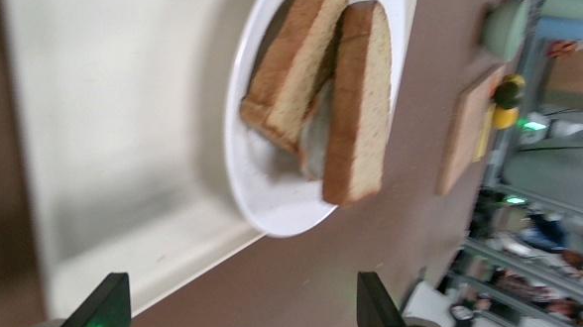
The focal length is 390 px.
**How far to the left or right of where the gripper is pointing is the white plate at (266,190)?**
right: 8 mm

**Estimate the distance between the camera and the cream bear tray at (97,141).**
184 mm

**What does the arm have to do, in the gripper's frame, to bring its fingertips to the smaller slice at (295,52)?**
right: 26 mm, up: 105 mm, forward: 66 mm

